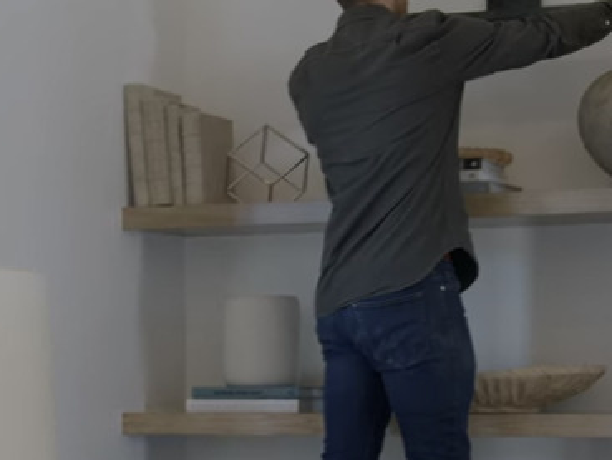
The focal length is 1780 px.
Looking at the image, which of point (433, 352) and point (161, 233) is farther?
point (161, 233)

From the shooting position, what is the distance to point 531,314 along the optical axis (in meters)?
4.22

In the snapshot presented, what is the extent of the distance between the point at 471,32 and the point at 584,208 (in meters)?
0.50

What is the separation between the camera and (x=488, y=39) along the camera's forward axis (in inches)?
143

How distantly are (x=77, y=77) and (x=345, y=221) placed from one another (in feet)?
2.61

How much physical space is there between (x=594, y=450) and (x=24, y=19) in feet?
5.35

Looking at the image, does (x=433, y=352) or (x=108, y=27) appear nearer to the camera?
(x=433, y=352)

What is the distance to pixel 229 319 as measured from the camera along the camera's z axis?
13.8 ft

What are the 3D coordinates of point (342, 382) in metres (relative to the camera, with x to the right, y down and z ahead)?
(0.08, 0.31, 3.66)

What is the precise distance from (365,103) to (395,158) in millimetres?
131

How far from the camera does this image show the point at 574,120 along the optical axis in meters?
4.23

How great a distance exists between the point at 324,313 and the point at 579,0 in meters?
1.10

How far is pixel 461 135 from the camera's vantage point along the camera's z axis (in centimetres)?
432

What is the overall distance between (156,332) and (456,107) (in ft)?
3.62

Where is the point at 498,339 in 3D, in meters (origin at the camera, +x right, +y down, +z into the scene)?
(0.46, 0.26, 4.25)

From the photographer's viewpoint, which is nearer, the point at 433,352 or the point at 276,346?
the point at 433,352

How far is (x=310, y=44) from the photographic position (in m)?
4.49

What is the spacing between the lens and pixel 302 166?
14.6 ft

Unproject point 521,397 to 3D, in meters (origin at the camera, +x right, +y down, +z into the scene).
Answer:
(0.47, 0.36, 3.85)

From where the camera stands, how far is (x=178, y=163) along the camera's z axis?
4277mm

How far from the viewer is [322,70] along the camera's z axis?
369 centimetres
